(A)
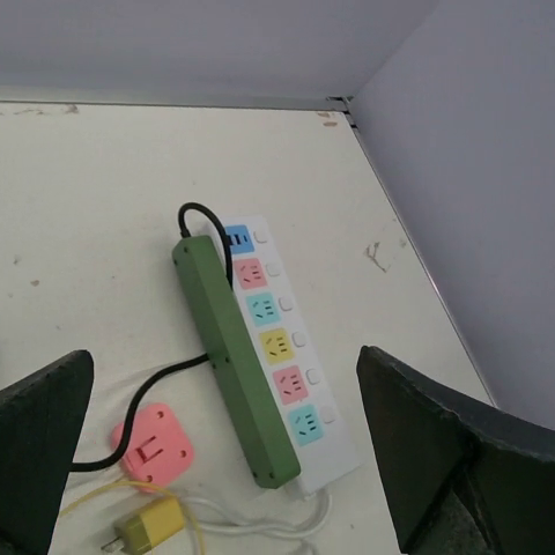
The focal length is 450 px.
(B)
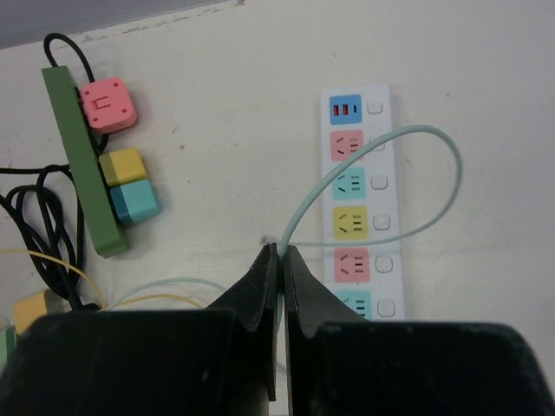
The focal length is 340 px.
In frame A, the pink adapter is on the left.
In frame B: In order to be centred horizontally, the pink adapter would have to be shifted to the right.
